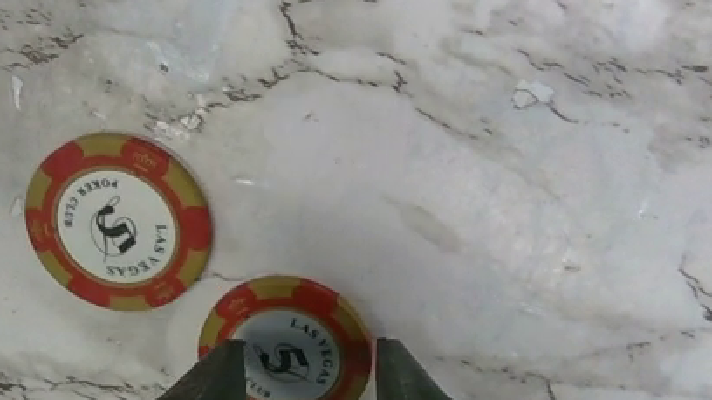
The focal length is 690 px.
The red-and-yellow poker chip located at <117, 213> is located 5.1 cm from the end effector's fingertips.
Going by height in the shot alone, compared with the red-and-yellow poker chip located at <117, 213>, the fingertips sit lower.
